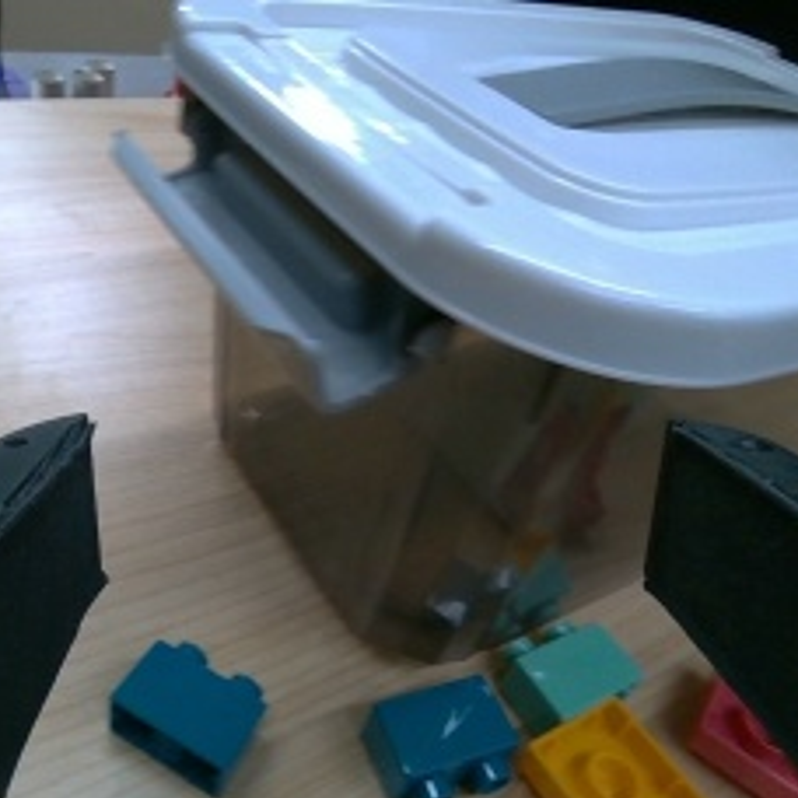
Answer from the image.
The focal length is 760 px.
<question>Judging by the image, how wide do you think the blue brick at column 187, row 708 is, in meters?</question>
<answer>0.031 meters.</answer>
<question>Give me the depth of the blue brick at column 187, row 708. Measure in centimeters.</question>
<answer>17.3 centimeters.</answer>
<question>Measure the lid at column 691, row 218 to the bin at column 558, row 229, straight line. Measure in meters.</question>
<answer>0.033 meters.</answer>
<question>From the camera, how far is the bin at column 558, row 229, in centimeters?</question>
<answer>12.6 centimeters.</answer>
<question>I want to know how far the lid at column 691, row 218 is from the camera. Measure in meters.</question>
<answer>0.140 meters.</answer>
